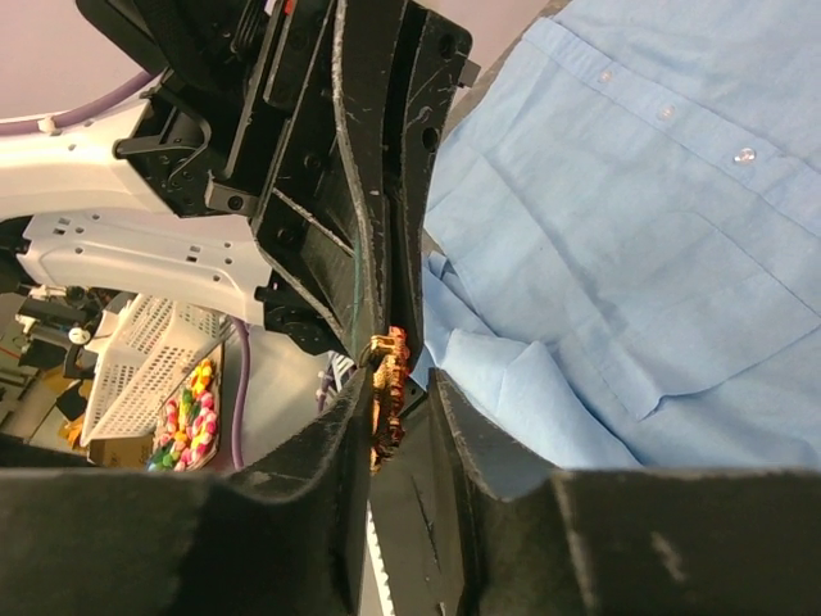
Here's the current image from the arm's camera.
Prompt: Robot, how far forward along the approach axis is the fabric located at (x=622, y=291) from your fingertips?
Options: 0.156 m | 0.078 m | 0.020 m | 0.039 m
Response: 0.156 m

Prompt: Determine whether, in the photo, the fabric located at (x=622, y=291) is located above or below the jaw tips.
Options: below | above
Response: above

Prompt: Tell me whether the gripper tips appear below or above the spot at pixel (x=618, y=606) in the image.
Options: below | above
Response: above

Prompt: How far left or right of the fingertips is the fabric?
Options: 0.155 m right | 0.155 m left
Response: 0.155 m right

